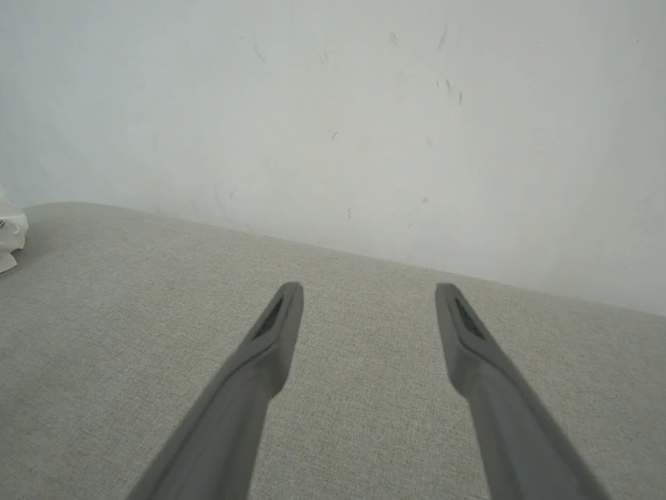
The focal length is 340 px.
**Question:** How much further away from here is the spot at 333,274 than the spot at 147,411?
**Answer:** 0.175m

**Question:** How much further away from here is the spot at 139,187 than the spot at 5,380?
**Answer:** 0.490m

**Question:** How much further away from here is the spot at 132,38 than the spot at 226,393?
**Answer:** 0.562m

